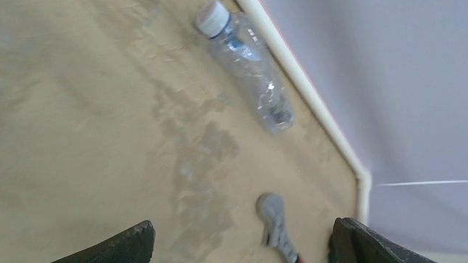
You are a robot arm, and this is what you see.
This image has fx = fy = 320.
What's the approach-axis offset to the red-handled wrench at (287, 250) from the fingertips? 5.2 inches
Can you confirm the red-handled wrench at (287, 250) lies to the right of the end effector? (Y/N) Y
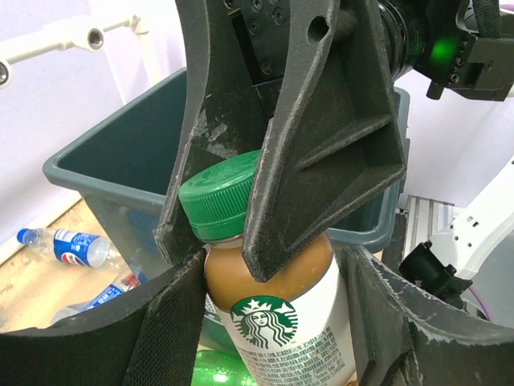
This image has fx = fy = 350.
What's the approach-axis offset to the bin at (108, 160) from the fingertips? 7.8 inches
Can you confirm the bin at (108, 160) lies to the right of the end effector? (Y/N) N
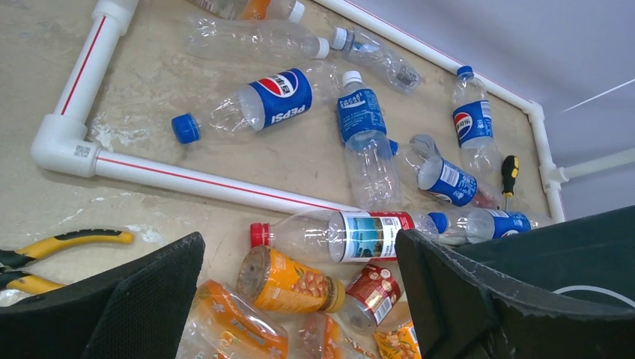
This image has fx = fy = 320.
What's the approach-axis offset to the pipe at (202, 183) from the fingertips? 5.9 inches
Can you confirm the pipe at (202, 183) lies to the right of the end effector? (Y/N) N
